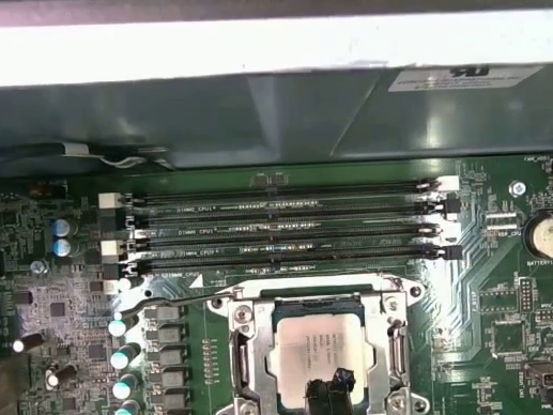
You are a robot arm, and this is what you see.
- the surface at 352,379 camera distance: 15.1 cm
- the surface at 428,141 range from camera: 16.7 cm
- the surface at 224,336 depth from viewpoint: 20.2 cm
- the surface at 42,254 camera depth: 20.7 cm
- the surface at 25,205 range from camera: 20.8 cm
